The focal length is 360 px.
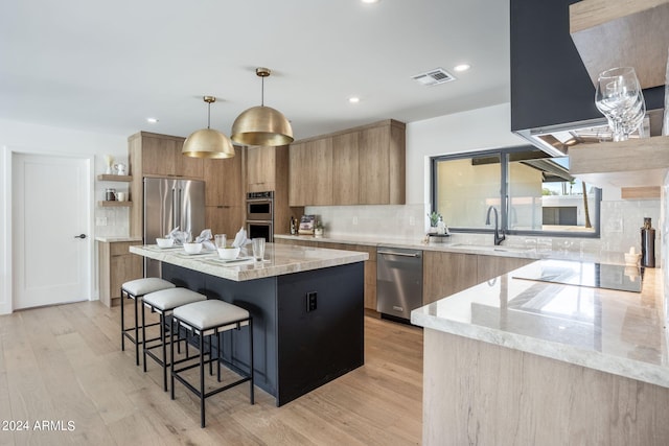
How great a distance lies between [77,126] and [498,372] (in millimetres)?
5677

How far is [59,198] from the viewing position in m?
4.96

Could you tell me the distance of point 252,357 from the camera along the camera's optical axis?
2348mm

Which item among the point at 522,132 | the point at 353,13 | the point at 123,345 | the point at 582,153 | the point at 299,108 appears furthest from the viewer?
the point at 299,108

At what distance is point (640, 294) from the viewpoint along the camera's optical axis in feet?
4.83

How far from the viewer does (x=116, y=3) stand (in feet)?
6.59

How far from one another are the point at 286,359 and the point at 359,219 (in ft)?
9.73

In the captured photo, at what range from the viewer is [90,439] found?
6.59 ft

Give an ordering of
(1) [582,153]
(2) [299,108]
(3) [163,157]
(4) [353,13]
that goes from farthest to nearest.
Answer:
(3) [163,157]
(2) [299,108]
(4) [353,13]
(1) [582,153]

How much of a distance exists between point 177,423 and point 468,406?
70.4 inches

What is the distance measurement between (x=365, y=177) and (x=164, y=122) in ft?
8.68

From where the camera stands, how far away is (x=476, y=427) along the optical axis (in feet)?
3.84

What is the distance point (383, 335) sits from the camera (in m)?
3.68

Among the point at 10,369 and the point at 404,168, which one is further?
the point at 404,168

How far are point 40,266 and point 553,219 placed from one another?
6.32m

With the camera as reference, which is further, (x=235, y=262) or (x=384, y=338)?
(x=384, y=338)

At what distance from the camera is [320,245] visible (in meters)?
4.80

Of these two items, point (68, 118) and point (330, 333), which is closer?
point (330, 333)

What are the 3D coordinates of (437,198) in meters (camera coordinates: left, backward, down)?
(-1.28, -4.51, -0.30)

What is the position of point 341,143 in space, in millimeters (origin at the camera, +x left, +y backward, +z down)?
(-92, -4902, -1078)

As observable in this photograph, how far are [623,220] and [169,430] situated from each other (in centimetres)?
384

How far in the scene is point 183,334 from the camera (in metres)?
3.47

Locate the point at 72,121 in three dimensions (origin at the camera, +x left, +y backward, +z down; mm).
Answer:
(3289, -4539, -1274)
